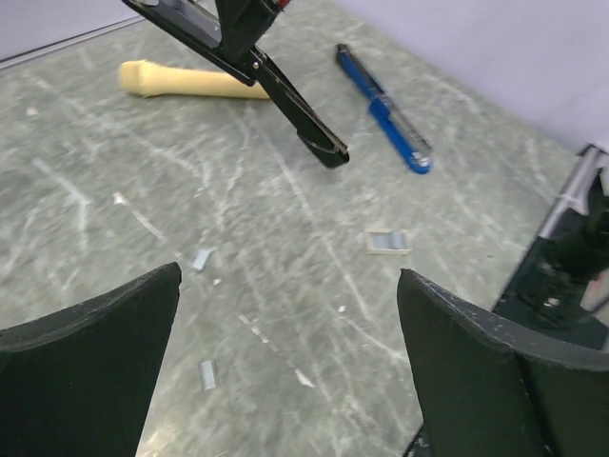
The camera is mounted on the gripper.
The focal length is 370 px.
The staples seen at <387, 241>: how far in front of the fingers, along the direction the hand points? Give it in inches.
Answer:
8.3 inches
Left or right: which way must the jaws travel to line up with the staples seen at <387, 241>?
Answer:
Right
